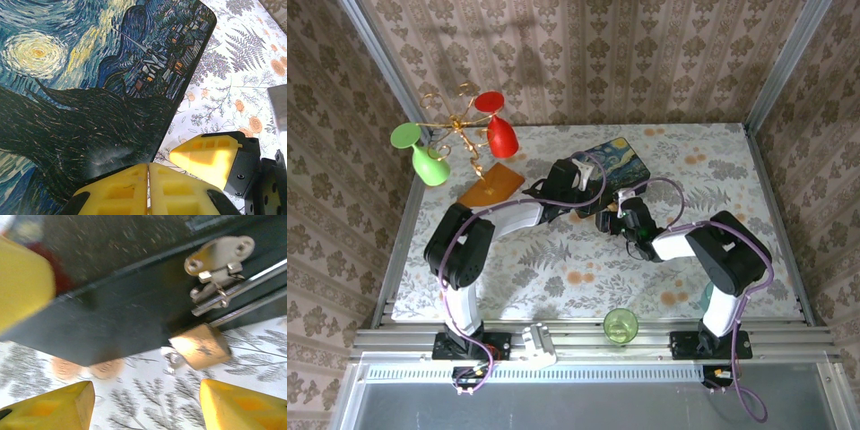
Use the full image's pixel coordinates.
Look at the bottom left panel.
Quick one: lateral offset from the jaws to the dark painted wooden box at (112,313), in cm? Should be 1.7 cm to the left.
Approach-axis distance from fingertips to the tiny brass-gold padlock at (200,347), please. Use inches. It's 0.7 in.
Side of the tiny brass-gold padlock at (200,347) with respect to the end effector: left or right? Should be right.
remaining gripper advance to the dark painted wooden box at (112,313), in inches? Approx. 0.4 in.
